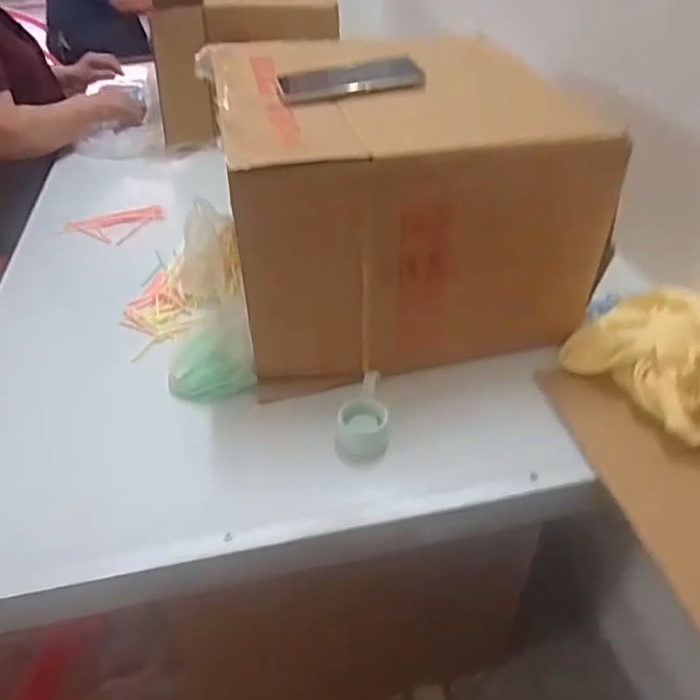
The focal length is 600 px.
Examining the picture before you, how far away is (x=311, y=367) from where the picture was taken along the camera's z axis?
680 mm

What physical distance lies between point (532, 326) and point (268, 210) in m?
0.326

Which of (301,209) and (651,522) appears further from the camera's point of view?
(651,522)

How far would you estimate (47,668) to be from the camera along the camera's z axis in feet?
3.168

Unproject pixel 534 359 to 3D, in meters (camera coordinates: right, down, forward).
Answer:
(0.224, 0.012, 0.725)

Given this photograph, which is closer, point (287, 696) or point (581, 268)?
point (581, 268)

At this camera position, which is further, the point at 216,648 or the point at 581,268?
the point at 216,648

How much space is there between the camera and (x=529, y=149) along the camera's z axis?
571 mm

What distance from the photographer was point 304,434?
2.119 ft

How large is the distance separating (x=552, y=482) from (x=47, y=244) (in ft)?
2.757

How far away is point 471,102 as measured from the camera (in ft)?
2.863

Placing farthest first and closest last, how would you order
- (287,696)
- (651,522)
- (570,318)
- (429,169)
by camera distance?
(287,696) → (570,318) → (651,522) → (429,169)

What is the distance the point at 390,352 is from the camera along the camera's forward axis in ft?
2.175

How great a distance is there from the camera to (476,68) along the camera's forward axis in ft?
2.783

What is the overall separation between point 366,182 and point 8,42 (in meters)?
1.111

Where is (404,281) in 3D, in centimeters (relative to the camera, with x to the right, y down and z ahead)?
(5.5, -7.0, 61.1)

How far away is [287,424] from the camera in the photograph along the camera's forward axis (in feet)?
2.149

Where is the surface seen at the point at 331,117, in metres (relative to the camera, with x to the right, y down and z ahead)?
(-0.019, -0.242, 0.624)

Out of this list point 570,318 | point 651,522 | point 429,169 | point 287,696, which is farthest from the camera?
point 287,696

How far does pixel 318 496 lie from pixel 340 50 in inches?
21.89

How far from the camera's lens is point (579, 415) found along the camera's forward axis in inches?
26.87

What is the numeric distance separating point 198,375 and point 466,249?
322 mm

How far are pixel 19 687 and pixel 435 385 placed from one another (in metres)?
0.833
